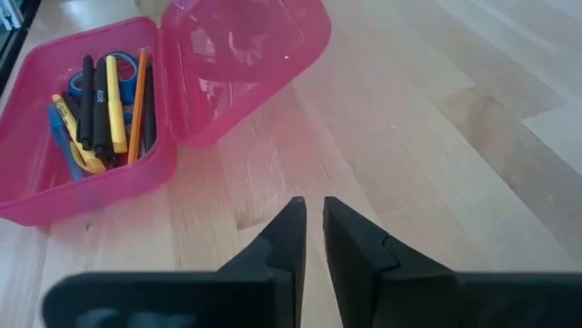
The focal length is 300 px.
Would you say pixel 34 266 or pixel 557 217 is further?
pixel 34 266

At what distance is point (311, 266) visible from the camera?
7.33 inches

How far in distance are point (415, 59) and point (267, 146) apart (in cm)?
17.2

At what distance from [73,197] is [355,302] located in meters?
0.220

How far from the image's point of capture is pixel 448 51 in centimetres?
29.0

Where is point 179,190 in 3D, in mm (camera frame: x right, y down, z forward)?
(-88, 22, 236)

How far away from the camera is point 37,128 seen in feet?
0.864

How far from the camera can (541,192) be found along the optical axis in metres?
0.194

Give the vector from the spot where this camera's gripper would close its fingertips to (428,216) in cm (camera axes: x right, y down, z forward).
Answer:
(8.2, 1.7, 8.6)

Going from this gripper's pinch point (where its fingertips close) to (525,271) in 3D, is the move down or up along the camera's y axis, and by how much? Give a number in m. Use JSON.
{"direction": "down", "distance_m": 0.044}

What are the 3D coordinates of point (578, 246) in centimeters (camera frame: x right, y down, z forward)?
(17.0, 4.9, 17.2)

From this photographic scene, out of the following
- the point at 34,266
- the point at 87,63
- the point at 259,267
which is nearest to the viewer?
the point at 259,267

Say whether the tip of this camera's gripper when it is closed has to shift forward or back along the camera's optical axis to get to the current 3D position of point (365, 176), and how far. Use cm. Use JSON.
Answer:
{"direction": "forward", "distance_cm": 11.1}

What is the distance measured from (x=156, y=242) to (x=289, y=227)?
0.552ft

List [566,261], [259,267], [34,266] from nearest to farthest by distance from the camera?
[259,267], [566,261], [34,266]

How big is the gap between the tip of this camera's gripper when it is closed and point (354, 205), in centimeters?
10.5

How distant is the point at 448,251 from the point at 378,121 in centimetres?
11.6

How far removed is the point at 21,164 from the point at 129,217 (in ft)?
0.331

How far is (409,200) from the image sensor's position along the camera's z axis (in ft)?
0.667

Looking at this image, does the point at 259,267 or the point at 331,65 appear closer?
the point at 259,267

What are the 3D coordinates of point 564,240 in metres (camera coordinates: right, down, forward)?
(0.164, 0.047, 0.175)

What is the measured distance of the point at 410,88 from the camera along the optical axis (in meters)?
0.268

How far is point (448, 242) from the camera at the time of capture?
0.601ft

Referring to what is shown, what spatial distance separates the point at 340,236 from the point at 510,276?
0.051m

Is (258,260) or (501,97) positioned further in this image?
(501,97)

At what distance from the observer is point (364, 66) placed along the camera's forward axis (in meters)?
0.296

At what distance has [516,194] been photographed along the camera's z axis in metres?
0.195
